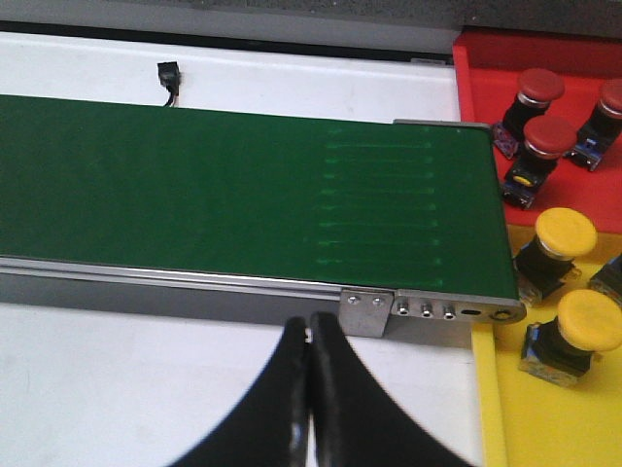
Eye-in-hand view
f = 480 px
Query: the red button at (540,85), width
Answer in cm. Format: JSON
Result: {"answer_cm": 3.6}
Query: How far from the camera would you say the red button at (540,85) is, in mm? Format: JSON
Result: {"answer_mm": 400}
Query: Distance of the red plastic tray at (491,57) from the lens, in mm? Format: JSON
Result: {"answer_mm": 517}
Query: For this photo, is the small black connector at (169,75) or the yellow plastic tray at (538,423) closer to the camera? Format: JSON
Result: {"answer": "yellow plastic tray"}
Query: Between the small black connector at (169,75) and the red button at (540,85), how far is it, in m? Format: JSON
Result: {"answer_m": 0.354}
